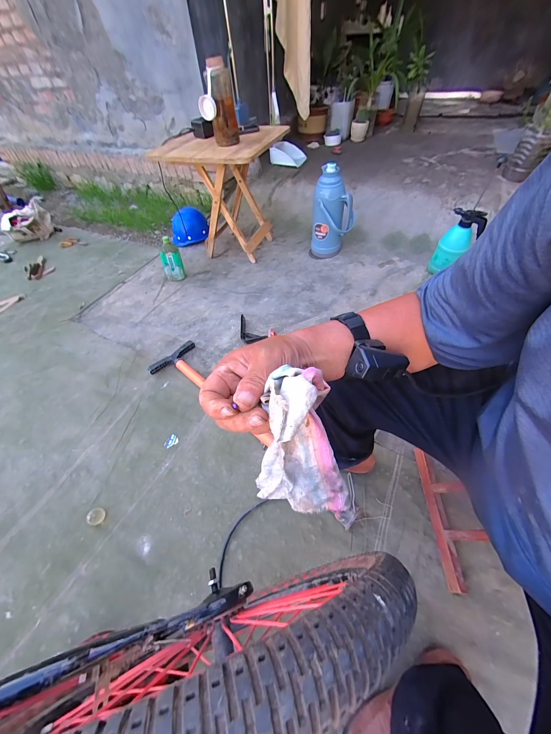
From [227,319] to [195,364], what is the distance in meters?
0.255

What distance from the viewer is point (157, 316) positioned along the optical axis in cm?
119.9

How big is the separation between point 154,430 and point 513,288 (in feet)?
2.959

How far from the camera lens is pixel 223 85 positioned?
100.0cm

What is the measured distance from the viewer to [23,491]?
736mm

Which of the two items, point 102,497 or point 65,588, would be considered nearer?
point 65,588

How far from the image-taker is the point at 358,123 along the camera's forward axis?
207.2 centimetres

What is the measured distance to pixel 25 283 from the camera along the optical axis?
139.4cm

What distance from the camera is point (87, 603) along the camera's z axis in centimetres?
58.1

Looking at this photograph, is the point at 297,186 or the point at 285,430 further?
the point at 297,186

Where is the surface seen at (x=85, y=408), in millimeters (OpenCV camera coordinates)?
(-672, 146, 903)

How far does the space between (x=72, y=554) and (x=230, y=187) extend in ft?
7.059

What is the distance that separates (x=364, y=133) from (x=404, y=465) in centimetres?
267.5

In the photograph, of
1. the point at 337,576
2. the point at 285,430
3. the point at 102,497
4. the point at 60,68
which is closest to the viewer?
the point at 285,430

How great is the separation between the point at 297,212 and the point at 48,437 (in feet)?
5.905

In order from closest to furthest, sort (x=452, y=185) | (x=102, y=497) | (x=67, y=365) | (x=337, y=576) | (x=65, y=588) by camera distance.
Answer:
(x=337, y=576), (x=65, y=588), (x=102, y=497), (x=67, y=365), (x=452, y=185)

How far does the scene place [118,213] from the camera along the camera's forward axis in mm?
1692

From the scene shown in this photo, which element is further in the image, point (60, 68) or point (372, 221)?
point (60, 68)

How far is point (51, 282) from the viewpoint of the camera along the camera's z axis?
138.6 cm

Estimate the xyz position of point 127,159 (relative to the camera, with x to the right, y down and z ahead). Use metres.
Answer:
(-1.141, -1.593, 1.965)

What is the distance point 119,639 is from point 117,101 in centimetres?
253.0

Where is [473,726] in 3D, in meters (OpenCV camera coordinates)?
(0.255, 0.465, 0.330)

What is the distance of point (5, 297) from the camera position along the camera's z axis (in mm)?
1314
